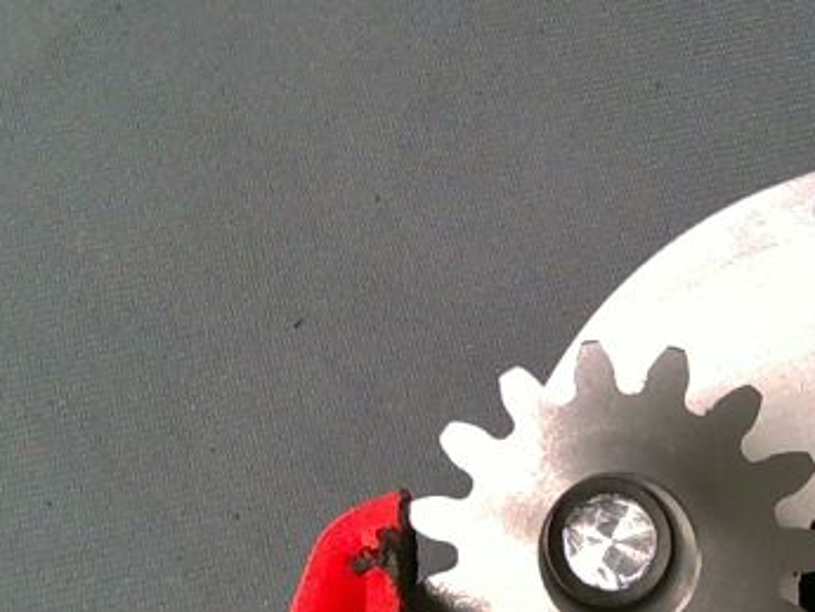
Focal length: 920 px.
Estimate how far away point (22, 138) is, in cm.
15.3
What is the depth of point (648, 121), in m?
0.148
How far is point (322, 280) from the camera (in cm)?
14.4
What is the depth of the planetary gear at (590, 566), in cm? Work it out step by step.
Physical size: about 3.4 cm
Endpoints: (434, 596), (796, 528)
Size in pixels = sqrt((796 - 434)^2 + (596 - 528)^2) = 368 px
Distance from the camera = focal length * physical size / size in pixels = 920 * 3.4 / 368 = 8.5 cm
